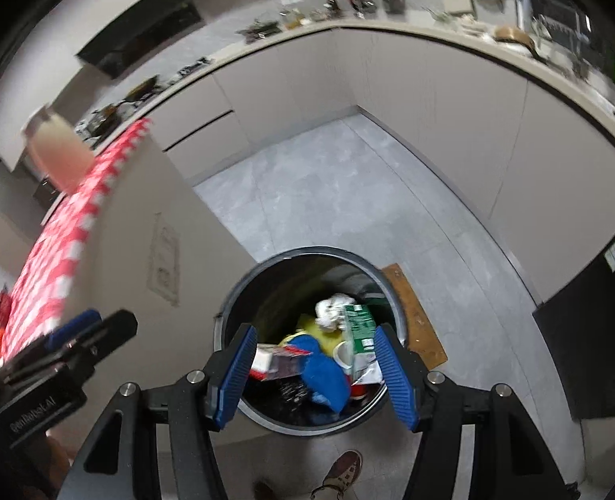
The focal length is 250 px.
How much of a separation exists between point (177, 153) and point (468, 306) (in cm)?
202.4

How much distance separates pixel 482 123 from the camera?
63.6 cm

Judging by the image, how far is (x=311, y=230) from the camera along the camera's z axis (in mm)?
1237

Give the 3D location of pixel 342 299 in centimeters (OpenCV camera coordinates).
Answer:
(5.7, 7.9, 39.1)

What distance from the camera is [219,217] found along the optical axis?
59.82 inches

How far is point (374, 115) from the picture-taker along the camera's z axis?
1512mm

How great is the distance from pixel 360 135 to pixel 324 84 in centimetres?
47.7

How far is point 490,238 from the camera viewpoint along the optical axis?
923 millimetres

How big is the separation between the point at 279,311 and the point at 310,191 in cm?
109.1

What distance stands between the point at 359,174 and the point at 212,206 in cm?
100.1

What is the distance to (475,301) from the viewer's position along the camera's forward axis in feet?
2.675

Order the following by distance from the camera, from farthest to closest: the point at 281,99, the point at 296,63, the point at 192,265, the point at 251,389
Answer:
the point at 281,99
the point at 296,63
the point at 192,265
the point at 251,389

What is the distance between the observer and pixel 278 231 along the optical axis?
1.297m

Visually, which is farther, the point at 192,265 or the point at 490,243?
the point at 490,243

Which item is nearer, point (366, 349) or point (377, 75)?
point (366, 349)

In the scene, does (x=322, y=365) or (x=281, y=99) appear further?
(x=281, y=99)

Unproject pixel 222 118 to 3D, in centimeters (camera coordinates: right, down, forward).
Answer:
(-60.4, -93.7, 148.7)

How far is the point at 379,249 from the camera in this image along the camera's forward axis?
3.516 ft

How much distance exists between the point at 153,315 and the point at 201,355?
0.129 m

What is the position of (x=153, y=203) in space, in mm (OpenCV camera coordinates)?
(-330, -104, 447)

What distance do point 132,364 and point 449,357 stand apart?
3.114 feet

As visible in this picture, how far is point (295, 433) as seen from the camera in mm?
211

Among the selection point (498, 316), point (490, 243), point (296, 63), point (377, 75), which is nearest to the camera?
point (498, 316)
